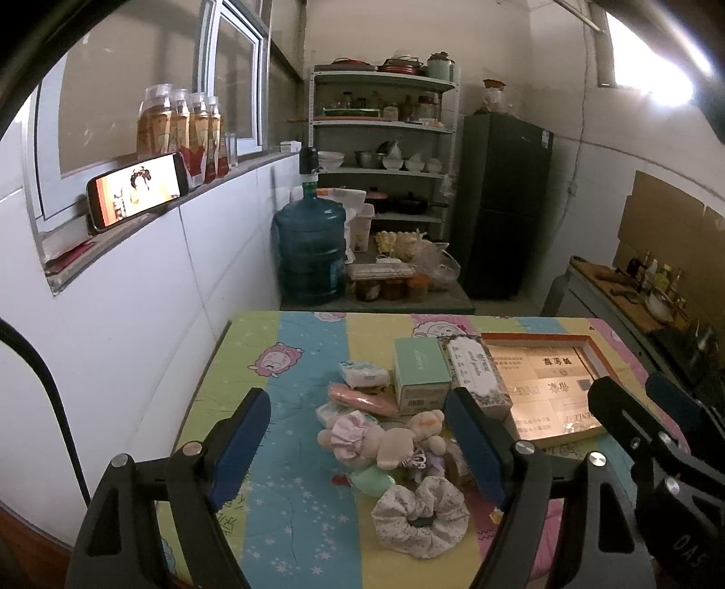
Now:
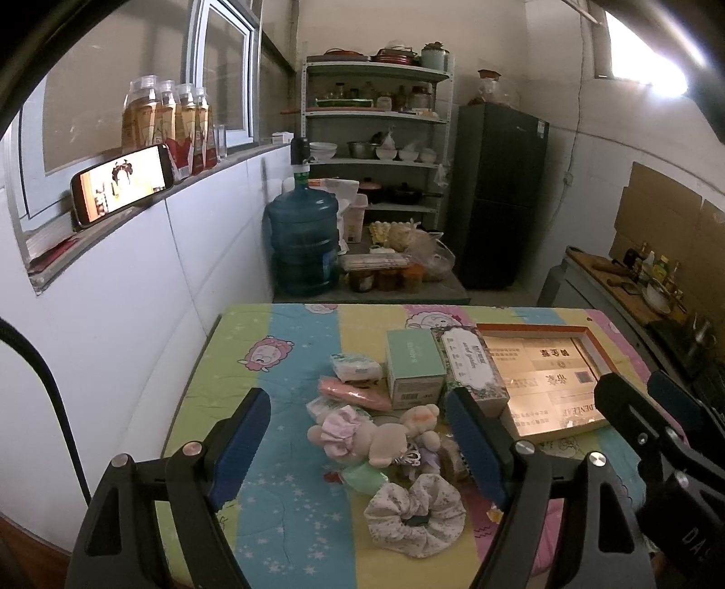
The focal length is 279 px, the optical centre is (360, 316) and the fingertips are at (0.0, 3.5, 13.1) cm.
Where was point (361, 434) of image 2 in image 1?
[370, 438]
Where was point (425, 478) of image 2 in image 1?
[431, 481]
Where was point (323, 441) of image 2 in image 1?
[333, 444]
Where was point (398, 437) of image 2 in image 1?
[405, 441]
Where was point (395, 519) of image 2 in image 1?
[401, 520]
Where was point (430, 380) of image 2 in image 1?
[435, 387]
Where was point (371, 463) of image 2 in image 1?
[378, 466]
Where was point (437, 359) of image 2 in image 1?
[443, 367]
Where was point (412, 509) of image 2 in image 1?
[417, 510]
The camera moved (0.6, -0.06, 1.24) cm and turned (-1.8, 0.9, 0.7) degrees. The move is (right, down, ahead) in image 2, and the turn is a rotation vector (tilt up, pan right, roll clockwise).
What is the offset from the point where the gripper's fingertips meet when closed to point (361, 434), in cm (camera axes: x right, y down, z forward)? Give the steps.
Match in image 1: (370, 438)
Lens distortion: small
Corrected for the turn = (370, 438) rotated by (1.8, -0.9, -0.7) degrees = (367, 428)
Parallax in x = 367 - 361 = 6 px, too small to triangulate
Depth by eye ≈ 26.4 cm
Right of the camera ≈ 0.2 cm
Down from the camera ≈ 11.9 cm
From the fingertips = (right, down, depth) - fingertips = (0.2, 11.9, 26.4) - (0.0, 3.5, 13.1) = (0.2, 8.4, 13.3) cm
Between the fingers? no
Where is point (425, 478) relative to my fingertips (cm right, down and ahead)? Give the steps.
Match in image 1: (431, 481)
Lens distortion: too large to triangulate
Depth by eye ≈ 23.4 cm
Right of the camera ≈ 6.4 cm
Down from the camera ≈ 15.8 cm
From the fingertips = (right, down, depth) - fingertips = (6.4, 15.8, 23.4) - (0.0, 3.5, 13.1) = (6.4, 12.3, 10.3) cm
Between the fingers? no
